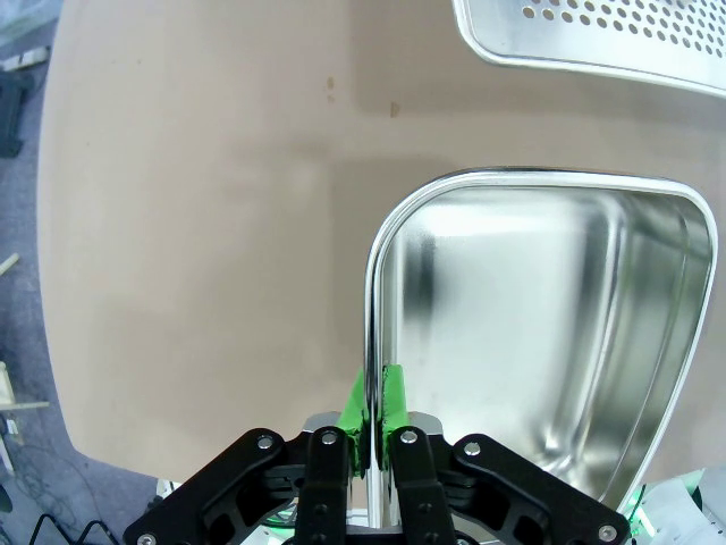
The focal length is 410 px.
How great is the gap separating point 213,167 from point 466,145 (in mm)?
219

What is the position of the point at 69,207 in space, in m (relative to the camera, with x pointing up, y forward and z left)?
(0.073, 0.341, 0.299)

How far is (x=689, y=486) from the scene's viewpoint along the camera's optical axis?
568mm

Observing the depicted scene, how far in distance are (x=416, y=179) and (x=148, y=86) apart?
26.4 cm

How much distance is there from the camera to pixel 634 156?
0.329 m

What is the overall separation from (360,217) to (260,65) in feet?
0.529

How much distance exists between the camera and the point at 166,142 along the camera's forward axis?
0.330 meters

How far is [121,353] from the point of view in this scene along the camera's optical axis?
1.223 ft

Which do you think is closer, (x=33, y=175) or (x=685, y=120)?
(x=685, y=120)

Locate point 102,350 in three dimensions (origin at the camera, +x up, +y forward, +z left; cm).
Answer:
(-7.6, 37.2, 27.6)

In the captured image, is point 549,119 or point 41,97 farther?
point 41,97

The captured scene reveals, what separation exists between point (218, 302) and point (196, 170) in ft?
0.396

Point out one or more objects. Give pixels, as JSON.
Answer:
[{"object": "perforated metal tray", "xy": [590, 34]}, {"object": "empty steel pan", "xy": [545, 342]}]

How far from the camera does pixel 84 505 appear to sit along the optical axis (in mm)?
1494

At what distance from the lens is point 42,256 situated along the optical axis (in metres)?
0.352

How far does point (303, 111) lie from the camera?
32.5cm

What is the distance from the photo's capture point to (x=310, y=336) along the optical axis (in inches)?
14.42

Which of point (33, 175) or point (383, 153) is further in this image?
point (33, 175)
